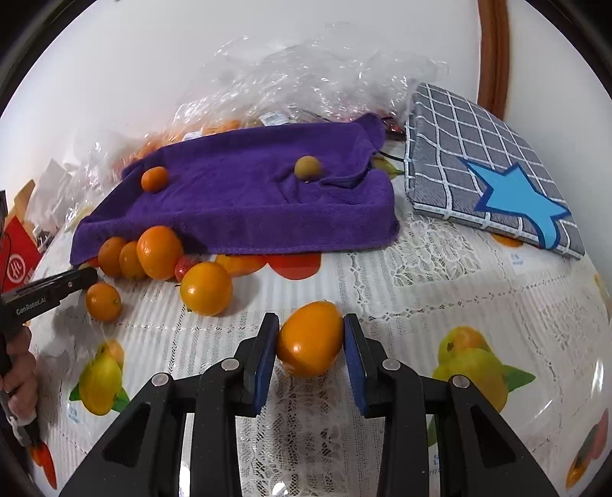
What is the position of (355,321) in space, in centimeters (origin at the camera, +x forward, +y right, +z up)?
(10.6, 2.1, -2.9)

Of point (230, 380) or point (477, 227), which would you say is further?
point (477, 227)

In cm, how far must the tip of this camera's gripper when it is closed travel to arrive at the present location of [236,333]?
4.7

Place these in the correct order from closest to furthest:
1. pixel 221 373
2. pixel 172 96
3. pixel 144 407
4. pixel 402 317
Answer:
1. pixel 144 407
2. pixel 221 373
3. pixel 402 317
4. pixel 172 96

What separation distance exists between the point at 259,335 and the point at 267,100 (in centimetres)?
39.5

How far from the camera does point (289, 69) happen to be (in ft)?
1.031

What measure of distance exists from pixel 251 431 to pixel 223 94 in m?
0.496

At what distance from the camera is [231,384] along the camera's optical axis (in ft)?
0.223

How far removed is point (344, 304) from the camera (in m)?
0.143

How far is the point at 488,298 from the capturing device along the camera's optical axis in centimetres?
13.2

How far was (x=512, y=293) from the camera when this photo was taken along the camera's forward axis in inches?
5.12

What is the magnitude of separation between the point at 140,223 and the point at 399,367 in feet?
0.706

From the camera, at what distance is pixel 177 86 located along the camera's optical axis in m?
0.345

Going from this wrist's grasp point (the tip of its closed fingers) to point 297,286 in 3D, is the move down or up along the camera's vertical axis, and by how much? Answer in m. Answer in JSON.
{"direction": "up", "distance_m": 0.019}

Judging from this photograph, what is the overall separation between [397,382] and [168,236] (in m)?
0.169

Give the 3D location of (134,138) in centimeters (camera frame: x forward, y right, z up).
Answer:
(34.0, -36.6, 25.3)

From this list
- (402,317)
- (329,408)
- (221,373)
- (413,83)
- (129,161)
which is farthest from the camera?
(129,161)

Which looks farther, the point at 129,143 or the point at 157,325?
the point at 129,143

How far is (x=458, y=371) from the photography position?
0.339 feet

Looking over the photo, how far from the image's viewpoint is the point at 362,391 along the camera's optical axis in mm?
68

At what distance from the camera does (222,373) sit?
0.070m

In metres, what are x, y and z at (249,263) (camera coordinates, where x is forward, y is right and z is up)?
(0.171, -0.045, -0.002)

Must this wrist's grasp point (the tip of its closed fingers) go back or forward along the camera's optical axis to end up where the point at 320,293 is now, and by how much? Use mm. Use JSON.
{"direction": "forward", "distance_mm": 21}

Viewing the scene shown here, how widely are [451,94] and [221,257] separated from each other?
0.449 meters

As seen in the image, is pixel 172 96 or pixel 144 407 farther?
pixel 172 96

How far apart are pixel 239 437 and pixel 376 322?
0.101 meters

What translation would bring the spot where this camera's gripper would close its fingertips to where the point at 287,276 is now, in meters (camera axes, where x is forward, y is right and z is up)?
(0.032, -0.017, 0.025)
